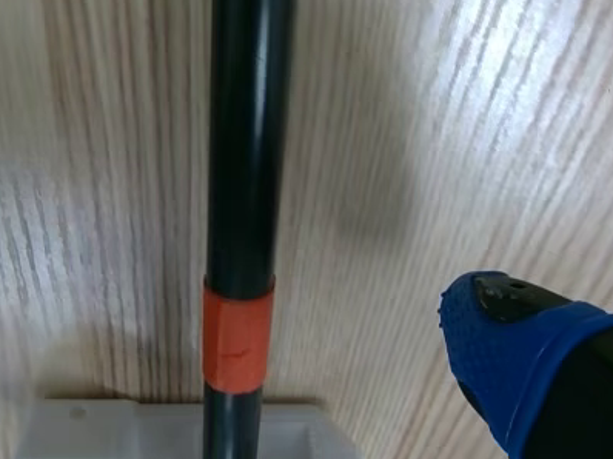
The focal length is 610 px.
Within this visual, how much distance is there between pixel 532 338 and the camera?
8.8cm

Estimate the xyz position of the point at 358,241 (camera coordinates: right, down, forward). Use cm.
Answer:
(1.1, 0.3, 13.0)

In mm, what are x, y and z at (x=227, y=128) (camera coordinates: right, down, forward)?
(-11, -14, 84)

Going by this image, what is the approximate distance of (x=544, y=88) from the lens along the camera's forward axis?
116 millimetres

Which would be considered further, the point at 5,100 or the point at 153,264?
the point at 153,264

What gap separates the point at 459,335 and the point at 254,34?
61 mm

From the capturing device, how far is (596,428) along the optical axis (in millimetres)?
79

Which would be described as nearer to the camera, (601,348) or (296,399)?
(601,348)

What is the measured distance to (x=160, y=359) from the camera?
0.465 ft

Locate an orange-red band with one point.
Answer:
[236,339]

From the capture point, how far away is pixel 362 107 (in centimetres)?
11.3

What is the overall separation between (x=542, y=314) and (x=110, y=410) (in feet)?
0.336

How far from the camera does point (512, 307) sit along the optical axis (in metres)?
0.094

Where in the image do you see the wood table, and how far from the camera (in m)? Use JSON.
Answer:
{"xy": [490, 90], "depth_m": 0.115}

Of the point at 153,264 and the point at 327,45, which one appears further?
the point at 153,264

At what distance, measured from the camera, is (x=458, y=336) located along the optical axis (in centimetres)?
10.6

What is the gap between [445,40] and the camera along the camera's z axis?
0.108 meters

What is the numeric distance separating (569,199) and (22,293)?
0.118 metres

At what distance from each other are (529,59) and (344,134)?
0.114 ft
